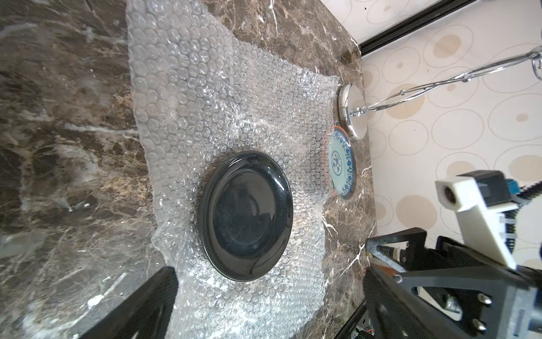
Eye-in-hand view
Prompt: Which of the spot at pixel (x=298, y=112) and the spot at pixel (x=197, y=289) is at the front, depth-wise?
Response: The spot at pixel (x=197, y=289).

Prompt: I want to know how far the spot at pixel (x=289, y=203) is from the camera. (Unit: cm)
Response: I'd say 29.4 centimeters.

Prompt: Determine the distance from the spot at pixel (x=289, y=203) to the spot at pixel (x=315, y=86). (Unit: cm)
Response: Best guess: 25.6 centimeters.

